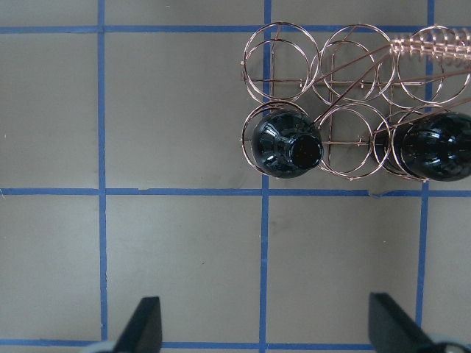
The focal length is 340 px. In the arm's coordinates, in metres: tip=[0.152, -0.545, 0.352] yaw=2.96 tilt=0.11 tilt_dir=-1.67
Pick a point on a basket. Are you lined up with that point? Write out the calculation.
Basket: pixel (346, 59)
Going straight down, the gripper lands at: (248, 214)
Gap right in the picture ~ 0.146 m
Gap up in the picture ~ 0.222 m
Picture right, in the arm's axes = (cos(yaw), sin(yaw)) = (cos(2.96), sin(2.96)) = (-0.984, 0.181)
Picture up, in the arm's axes = (-sin(yaw), cos(yaw)) = (-0.181, -0.984)
Move = gap right * picture right + gap up * picture up = 0.146 * (-0.984, 0.181) + 0.222 * (-0.181, -0.984) = (-0.184, -0.192) m
Goal = tip + move = (0.152, -0.545) + (-0.184, -0.192) = (-0.032, -0.737) m
Length of the move = sqrt((-0.184)**2 + (-0.192)**2) = 0.266 m
Lined up (within 0.02 m)? 0.266 >= 0.02, so no
